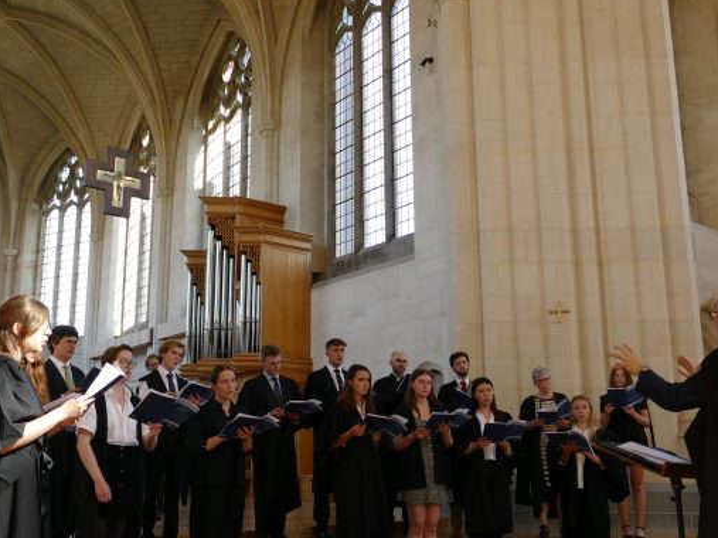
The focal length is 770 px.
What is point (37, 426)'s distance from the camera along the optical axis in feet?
8.51

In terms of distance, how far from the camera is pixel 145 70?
17.6 m

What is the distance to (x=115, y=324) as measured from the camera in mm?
19640

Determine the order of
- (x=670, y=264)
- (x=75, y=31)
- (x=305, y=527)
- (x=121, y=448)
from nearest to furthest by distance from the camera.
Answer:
(x=121, y=448)
(x=305, y=527)
(x=670, y=264)
(x=75, y=31)

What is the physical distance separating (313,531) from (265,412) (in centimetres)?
129

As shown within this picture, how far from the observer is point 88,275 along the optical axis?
816 inches

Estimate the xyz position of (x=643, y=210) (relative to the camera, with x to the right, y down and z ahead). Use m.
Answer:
(3.10, -0.64, 8.68)

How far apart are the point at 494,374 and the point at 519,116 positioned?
9.79 feet

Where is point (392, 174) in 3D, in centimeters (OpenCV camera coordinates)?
(52, -146, 1201)

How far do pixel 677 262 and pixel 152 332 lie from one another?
37.9ft

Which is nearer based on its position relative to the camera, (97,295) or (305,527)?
(305,527)

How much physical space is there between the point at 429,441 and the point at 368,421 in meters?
0.88

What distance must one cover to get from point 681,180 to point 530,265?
6.29 ft

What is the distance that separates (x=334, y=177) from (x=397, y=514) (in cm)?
664

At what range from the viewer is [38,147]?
22.6 m

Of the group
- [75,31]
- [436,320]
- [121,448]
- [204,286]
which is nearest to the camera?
[121,448]

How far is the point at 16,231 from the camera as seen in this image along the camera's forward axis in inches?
879

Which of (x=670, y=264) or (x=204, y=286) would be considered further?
(x=204, y=286)

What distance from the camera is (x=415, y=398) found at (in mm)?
5538

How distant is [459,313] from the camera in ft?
28.2

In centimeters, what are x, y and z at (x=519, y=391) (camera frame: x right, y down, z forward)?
(170, 131, 832)

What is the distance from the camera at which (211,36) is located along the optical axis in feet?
55.8

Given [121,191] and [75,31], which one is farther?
[75,31]
